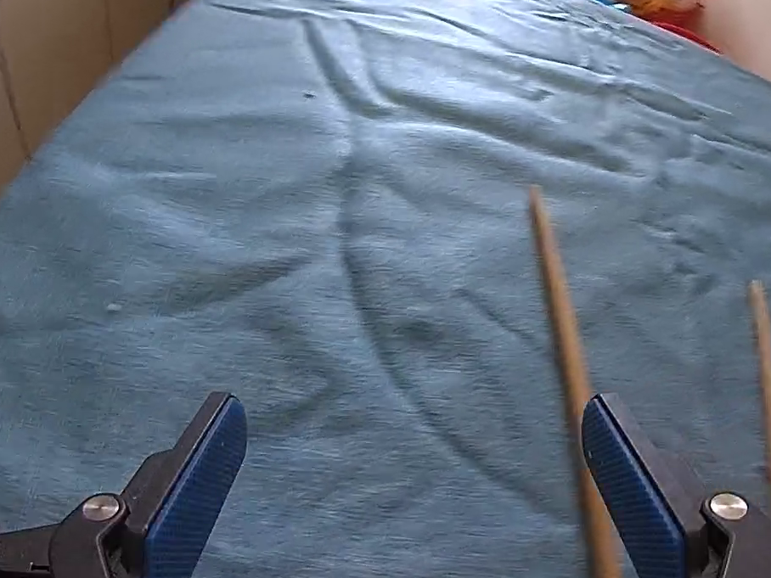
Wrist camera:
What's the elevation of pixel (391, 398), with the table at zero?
Its height is 0.000 meters.
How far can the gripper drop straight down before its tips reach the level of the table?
I'd estimate 0.025 meters.
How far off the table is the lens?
It's 0.144 meters up.
